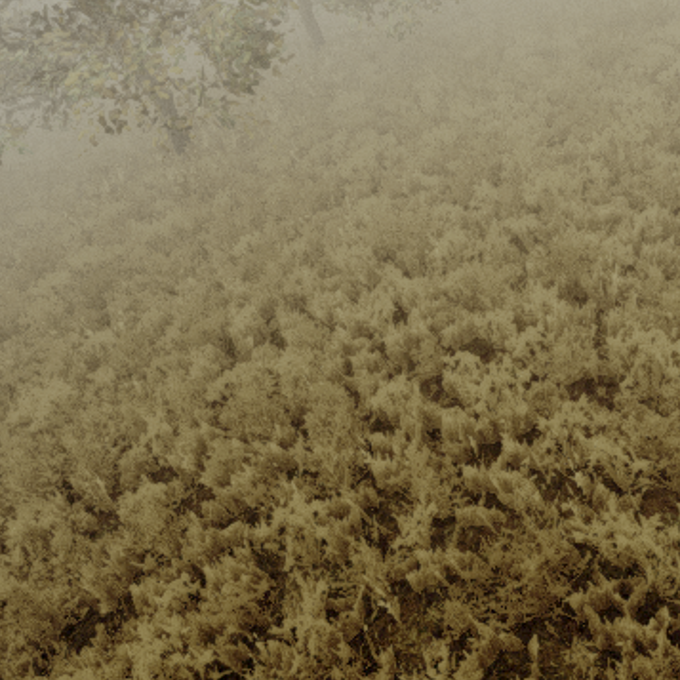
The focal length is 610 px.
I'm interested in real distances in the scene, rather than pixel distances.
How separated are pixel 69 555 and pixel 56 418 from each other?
6.49 feet

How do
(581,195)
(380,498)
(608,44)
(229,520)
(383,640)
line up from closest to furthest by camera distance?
(383,640) → (380,498) → (229,520) → (581,195) → (608,44)

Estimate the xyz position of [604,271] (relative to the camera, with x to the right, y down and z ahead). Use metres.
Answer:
(2.59, -0.68, 5.69)

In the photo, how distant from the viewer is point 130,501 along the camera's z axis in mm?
5867

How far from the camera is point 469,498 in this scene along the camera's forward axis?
4439 mm

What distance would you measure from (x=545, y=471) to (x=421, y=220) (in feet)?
11.8

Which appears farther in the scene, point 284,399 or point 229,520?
point 284,399

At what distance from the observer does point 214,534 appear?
532 cm

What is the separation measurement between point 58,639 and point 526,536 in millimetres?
3835

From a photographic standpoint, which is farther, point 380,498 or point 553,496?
point 380,498

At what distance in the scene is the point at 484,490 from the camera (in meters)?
4.87

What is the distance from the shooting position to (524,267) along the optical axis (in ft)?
22.3

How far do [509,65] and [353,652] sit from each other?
32.3ft

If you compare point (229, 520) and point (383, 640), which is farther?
point (229, 520)

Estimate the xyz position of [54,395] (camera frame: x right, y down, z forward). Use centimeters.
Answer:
(-315, 58, 720)

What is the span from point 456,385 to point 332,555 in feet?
5.95

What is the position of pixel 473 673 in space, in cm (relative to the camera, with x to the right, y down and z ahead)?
(79, 190, 365)

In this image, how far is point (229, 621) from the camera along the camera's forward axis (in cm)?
457

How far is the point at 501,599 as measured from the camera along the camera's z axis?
12.5 feet

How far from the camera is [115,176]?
13.6m

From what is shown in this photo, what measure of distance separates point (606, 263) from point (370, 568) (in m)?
3.50

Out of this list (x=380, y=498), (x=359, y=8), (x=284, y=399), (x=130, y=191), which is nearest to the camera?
(x=380, y=498)

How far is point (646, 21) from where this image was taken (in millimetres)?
9967
